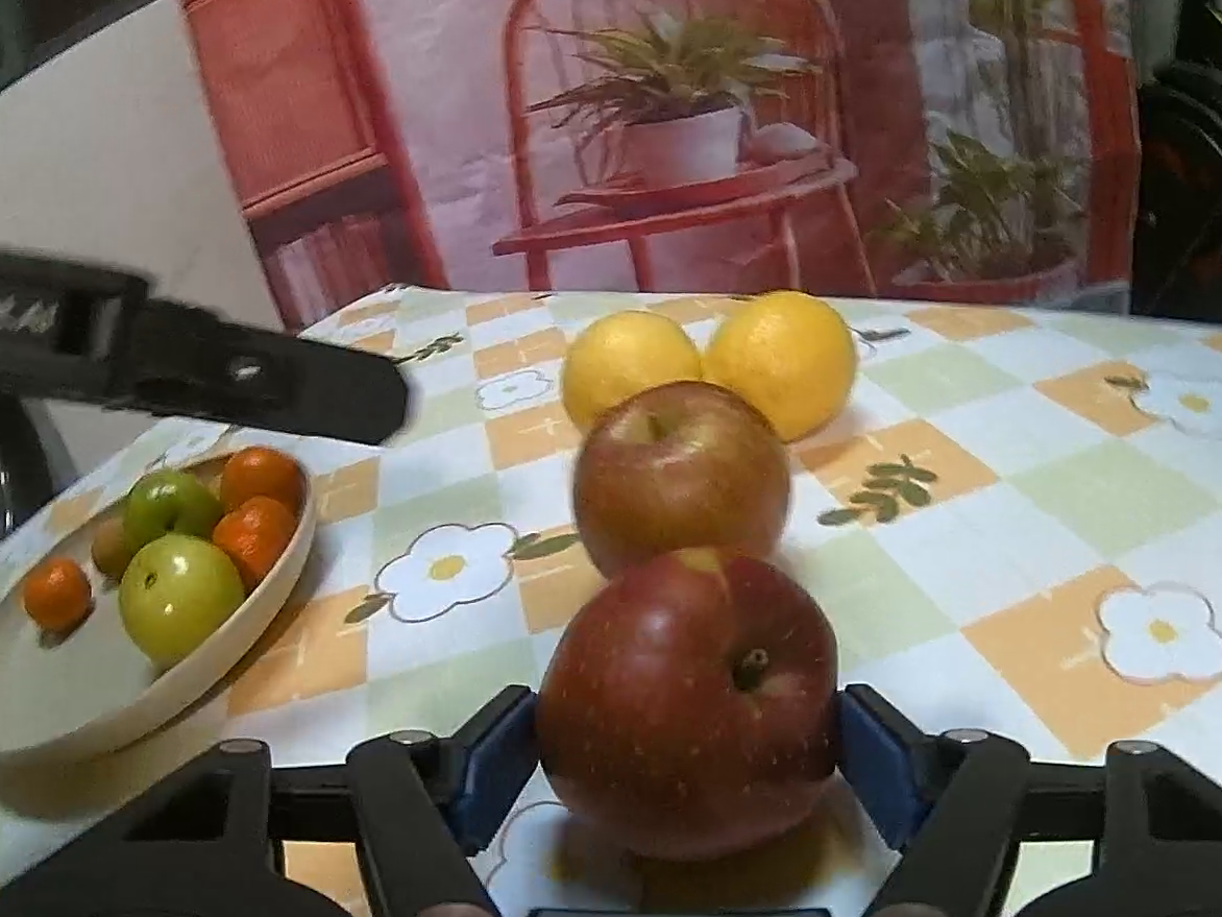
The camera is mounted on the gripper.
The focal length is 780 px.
Q1. width of the red apple at pixel [687, 694] in centimeters? Format: JSON
A1. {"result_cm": 4.9}

Q2. In this picture, how far from the camera is the beige plate at pixel [86, 694] in centimeters? Format: JSON
A2. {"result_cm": 23.7}

Q3. The red apple at pixel [687, 694] or the floral checked cloth at pixel [1064, 533]: which one is nearer the camera? Format: JSON
A3. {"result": "red apple"}

Q4. need distance the red apple at pixel [687, 694] to the beige plate at pixel [86, 694]
(in centimeters) Format: JSON
A4. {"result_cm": 27.4}

